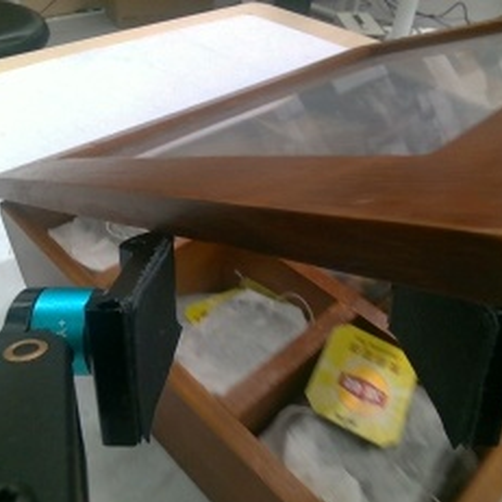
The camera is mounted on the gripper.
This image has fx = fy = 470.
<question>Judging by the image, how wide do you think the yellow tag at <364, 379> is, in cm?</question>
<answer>2.8 centimetres</answer>
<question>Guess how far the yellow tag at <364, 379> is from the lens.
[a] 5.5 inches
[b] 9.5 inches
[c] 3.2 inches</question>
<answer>[a] 5.5 inches</answer>
